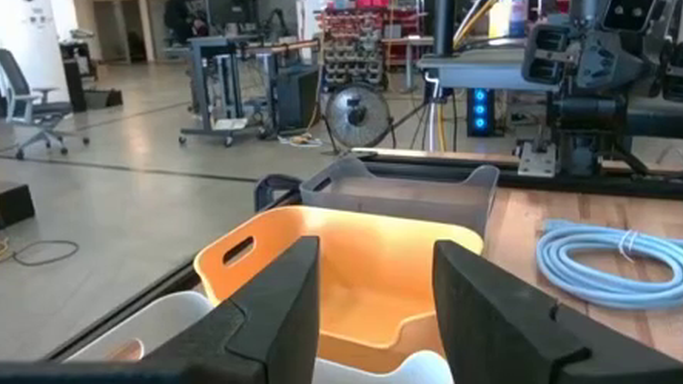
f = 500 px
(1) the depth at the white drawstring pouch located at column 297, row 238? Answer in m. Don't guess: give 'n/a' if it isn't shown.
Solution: n/a
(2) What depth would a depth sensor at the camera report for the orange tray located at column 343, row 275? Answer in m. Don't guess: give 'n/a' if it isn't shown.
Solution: ~0.46 m.
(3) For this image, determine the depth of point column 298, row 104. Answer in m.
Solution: ~4.68 m.
